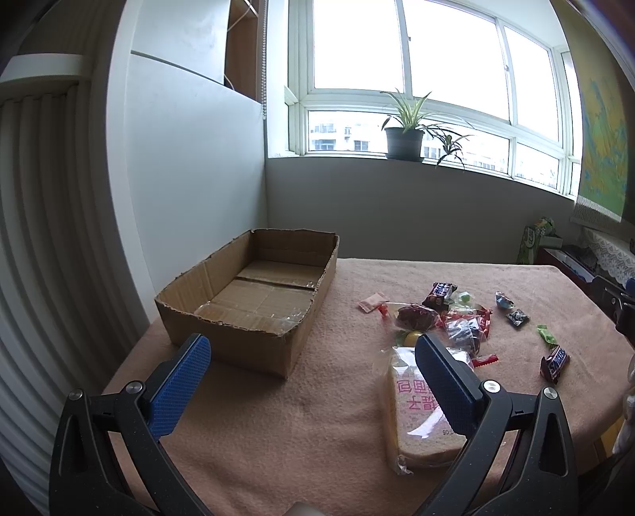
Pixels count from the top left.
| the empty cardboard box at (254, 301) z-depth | 32.8 cm. |
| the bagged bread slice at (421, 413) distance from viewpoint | 13.9 cm. |
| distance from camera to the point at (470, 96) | 113.8 cm. |
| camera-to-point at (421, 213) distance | 80.8 cm. |
